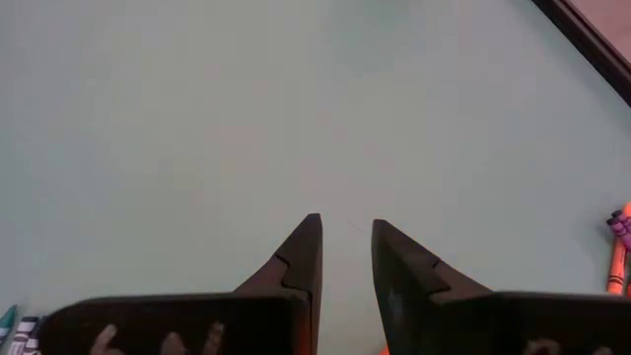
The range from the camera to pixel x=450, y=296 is 0.060 meters.
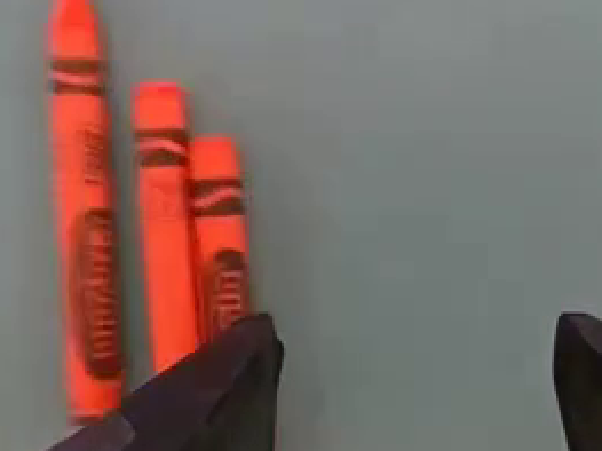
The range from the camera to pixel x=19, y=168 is 0.127 meters.
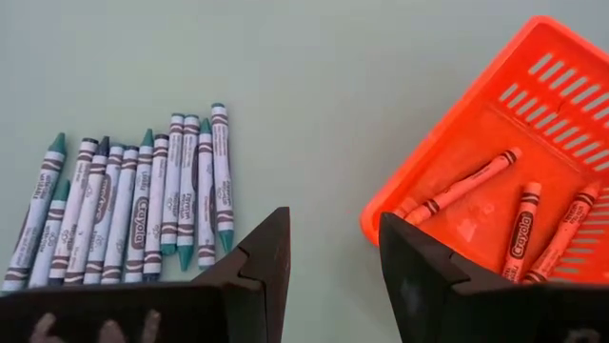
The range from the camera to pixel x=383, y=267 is 0.094 meters.
